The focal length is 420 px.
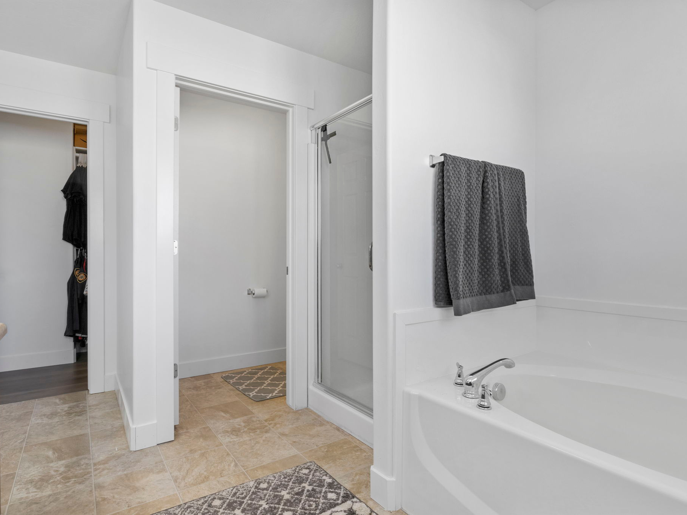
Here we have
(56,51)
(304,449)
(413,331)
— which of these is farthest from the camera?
(56,51)

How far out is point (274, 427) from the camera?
2.41 meters

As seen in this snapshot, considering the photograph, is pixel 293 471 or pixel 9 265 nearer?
pixel 293 471

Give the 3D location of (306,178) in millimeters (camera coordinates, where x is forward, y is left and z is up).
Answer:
(2700, 240, 501)

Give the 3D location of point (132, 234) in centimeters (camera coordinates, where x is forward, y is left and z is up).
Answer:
(213, 106, 12)

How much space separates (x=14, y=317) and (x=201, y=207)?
184 cm

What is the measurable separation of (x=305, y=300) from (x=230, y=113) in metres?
1.83

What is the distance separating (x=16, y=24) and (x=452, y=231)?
2.67 metres

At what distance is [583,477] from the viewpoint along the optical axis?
110cm

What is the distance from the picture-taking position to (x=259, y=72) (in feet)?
8.31

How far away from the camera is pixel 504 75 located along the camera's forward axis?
83.1 inches

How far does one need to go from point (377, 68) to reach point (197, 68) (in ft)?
3.69

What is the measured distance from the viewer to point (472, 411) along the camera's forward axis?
1.41m

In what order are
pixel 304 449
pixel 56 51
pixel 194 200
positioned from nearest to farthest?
1. pixel 304 449
2. pixel 56 51
3. pixel 194 200

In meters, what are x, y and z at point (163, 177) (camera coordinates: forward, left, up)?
(2.20, 0.94, 0.42)

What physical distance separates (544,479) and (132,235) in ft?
6.68

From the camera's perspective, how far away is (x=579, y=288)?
212 cm

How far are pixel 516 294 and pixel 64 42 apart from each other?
298cm

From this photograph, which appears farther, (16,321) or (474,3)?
(16,321)

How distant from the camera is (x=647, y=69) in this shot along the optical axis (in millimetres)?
1863

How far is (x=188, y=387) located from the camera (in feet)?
10.2

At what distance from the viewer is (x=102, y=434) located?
231cm

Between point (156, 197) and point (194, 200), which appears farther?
point (194, 200)
